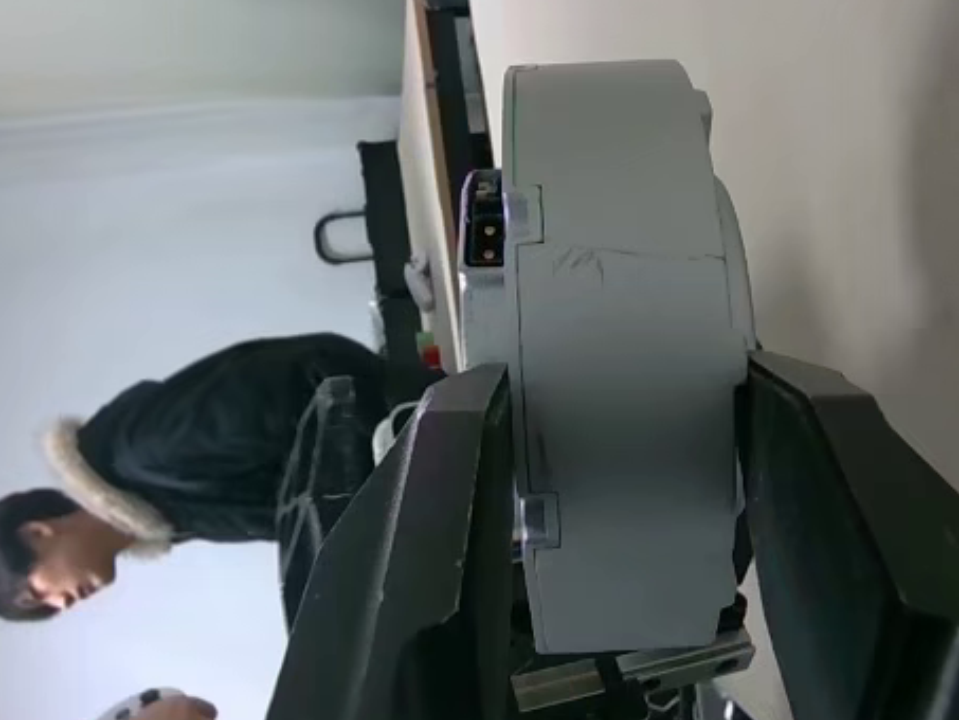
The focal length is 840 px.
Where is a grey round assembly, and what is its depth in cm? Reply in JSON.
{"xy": [617, 350], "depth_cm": 9.2}
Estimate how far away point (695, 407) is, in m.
0.092
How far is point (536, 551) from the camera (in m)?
0.099
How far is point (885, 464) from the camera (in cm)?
7.1
